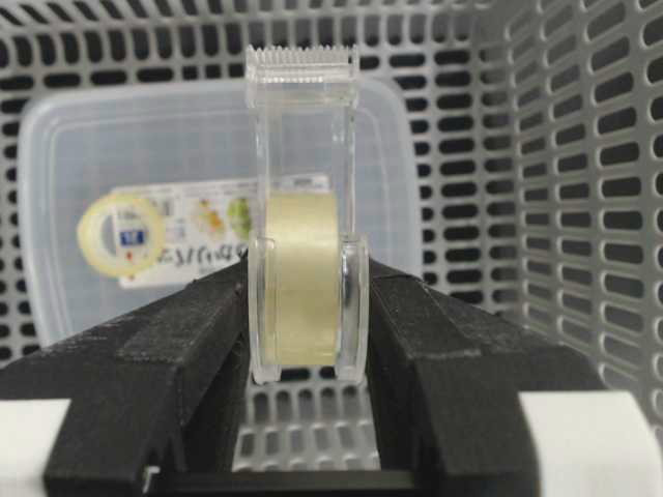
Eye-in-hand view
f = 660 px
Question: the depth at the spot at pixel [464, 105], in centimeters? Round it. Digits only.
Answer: 43

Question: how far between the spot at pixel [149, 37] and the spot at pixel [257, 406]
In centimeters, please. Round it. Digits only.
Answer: 24

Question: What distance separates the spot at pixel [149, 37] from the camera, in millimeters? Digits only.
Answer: 408

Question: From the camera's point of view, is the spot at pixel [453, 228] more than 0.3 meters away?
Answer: yep

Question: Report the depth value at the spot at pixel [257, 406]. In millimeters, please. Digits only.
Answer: 424

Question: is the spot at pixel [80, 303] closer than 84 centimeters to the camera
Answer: yep

